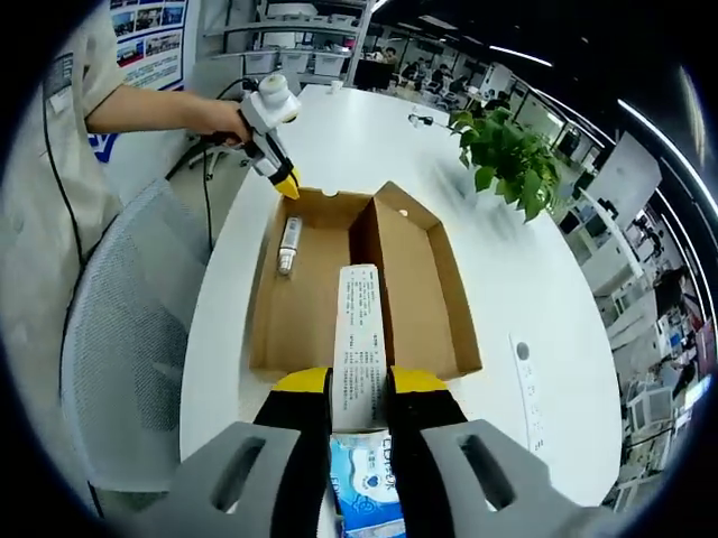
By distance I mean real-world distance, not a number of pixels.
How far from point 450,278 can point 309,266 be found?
0.800 feet

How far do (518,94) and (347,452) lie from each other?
23.984ft

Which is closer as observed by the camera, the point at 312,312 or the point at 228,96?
the point at 312,312

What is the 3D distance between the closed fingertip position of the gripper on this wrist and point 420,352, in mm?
168

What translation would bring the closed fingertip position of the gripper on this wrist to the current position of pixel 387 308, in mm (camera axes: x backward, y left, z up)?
(-149, -21, 3)

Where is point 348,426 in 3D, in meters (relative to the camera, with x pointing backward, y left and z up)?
(-0.086, 0.005, -0.071)

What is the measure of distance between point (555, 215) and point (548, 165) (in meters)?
3.609

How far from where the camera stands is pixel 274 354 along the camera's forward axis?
29.1 centimetres

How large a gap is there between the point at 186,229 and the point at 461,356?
488 millimetres

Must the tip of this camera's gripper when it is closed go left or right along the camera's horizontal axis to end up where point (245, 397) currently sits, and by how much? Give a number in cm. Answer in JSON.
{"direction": "left", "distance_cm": 16.2}

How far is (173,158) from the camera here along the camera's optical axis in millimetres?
1426

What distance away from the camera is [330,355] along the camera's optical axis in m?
0.309

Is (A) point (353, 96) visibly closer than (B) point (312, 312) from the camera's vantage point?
No

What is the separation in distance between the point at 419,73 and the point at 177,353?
6.744 m

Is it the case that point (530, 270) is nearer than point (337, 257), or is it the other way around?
point (337, 257)

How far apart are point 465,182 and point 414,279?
45.7cm

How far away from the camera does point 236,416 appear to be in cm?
22.9

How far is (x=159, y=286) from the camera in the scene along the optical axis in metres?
0.264

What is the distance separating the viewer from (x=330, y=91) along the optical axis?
45.14 inches

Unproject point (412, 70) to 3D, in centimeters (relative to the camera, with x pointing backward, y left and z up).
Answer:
(-437.9, -132.1, 495.1)

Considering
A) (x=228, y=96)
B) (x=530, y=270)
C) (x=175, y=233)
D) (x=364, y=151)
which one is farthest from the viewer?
(x=228, y=96)

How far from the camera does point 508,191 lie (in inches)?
19.22

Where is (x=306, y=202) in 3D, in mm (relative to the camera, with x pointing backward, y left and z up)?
(-390, 92, 108)

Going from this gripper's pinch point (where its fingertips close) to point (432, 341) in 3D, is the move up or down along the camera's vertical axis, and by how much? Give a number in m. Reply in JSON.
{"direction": "down", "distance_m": 0.052}

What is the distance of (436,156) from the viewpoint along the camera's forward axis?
79.5 centimetres

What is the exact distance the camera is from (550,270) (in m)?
0.559

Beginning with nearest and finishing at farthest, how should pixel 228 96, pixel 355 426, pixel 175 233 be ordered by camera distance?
pixel 355 426
pixel 175 233
pixel 228 96
